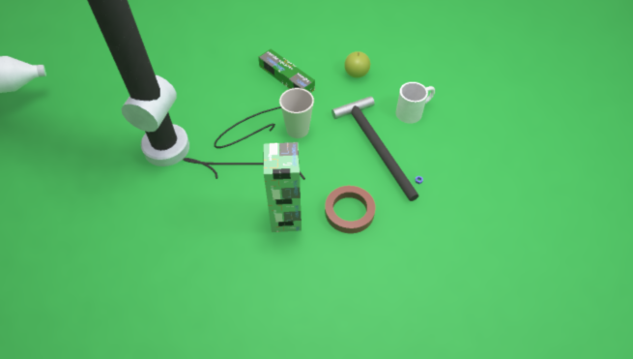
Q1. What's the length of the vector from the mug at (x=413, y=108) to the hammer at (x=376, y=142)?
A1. It's about 12.7 centimetres.

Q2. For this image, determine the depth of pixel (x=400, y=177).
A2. Its depth is about 115.9 centimetres.

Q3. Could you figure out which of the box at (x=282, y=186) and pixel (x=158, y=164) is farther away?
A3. Pixel (x=158, y=164).

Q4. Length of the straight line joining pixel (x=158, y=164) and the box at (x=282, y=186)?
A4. Roughly 39.7 centimetres.

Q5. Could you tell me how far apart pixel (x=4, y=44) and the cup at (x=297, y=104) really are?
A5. I get 92.5 centimetres.

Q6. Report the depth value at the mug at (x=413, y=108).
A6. 124.2 centimetres from the camera.

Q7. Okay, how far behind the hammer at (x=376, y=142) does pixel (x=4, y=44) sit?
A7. Approximately 23.7 centimetres.

